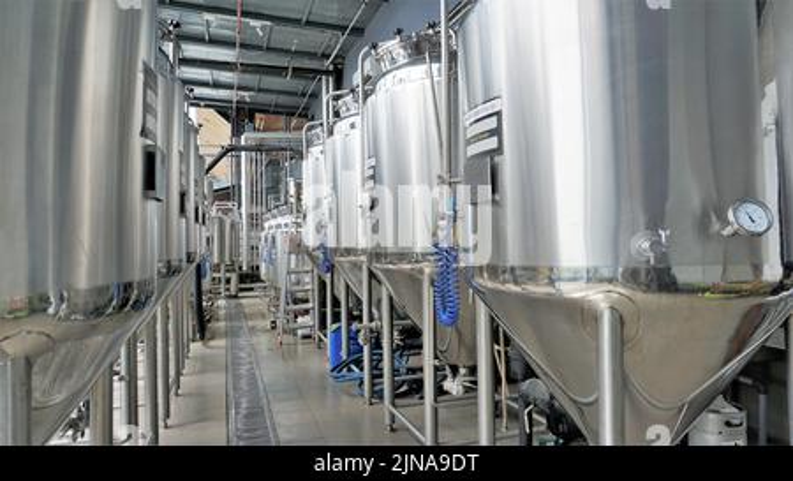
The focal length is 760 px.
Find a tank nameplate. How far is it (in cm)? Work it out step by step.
Position in the image: (148, 104)
Opposite edges: (147, 64), (152, 141)
Span in the image = sqrt((152 - 147)^2 + (141 - 64)^2) = 77 px
Real span ≈ 37.4 cm
Depth = focal length * real span / span in the image = 760 * 37.4 / 77 = 369.1 cm
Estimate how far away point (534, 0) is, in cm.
374.7
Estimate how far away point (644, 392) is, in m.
3.603
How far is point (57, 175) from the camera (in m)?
3.019
